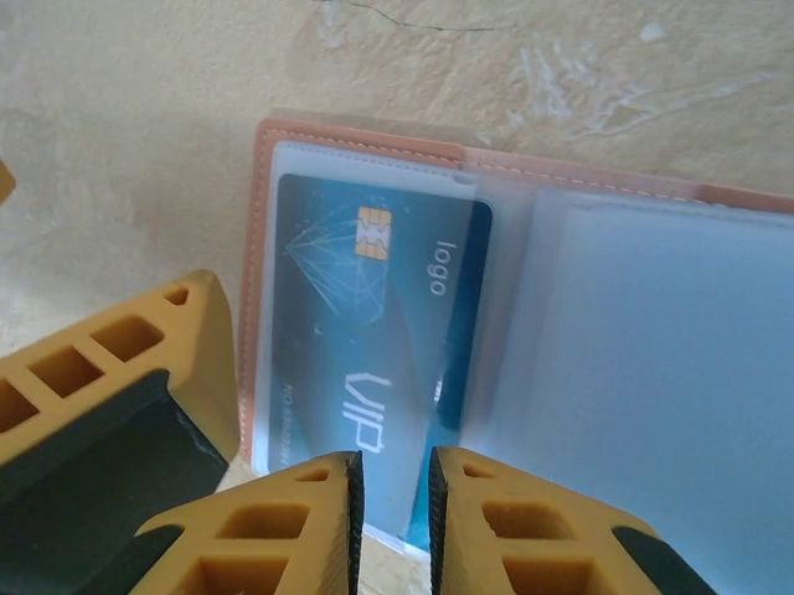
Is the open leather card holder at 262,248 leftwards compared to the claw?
Yes
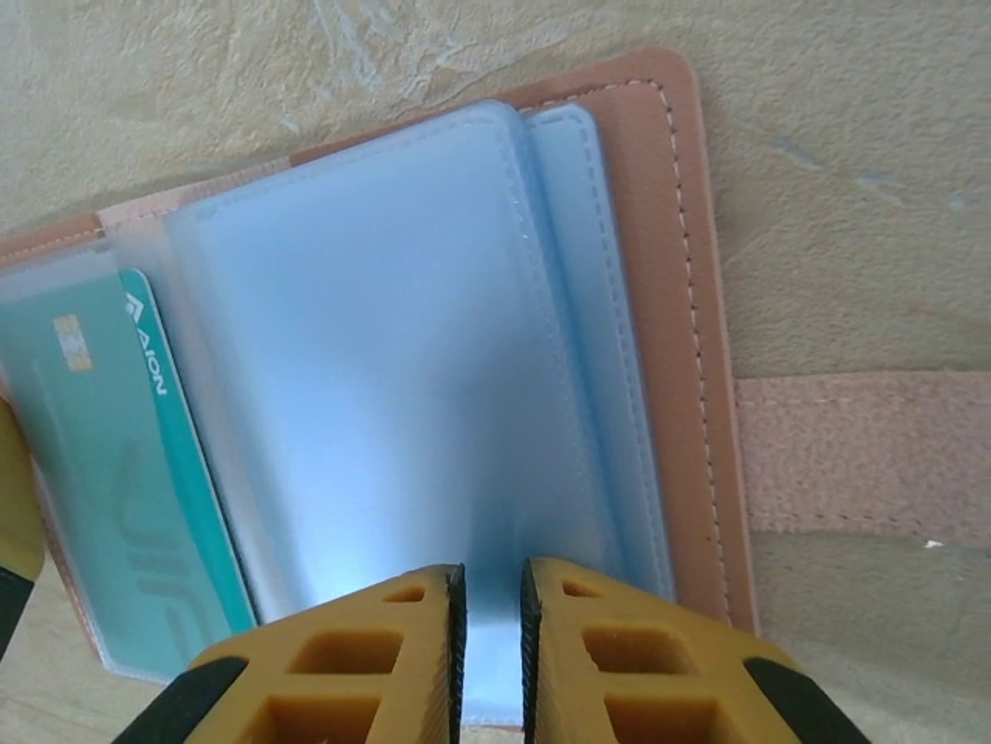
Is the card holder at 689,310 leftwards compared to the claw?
No
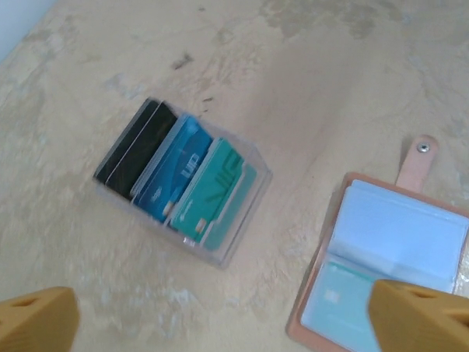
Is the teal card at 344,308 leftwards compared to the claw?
No
